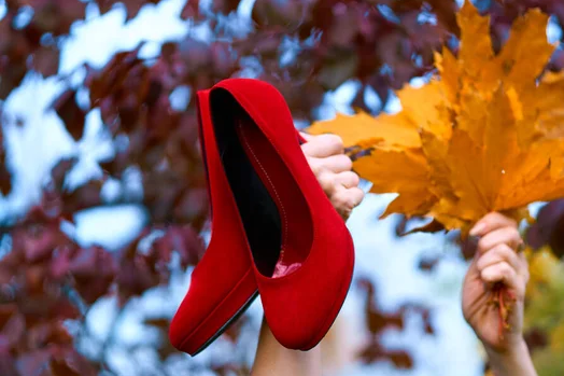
<question>What distance separates the red suede shoe near column 287, row 219 from the bouquet of yellow leaves near column 485, row 130?</question>
<answer>0.170 m</answer>
<question>Quick check: width of the red suede shoe near column 287, row 219?</question>
<answer>0.074 m</answer>
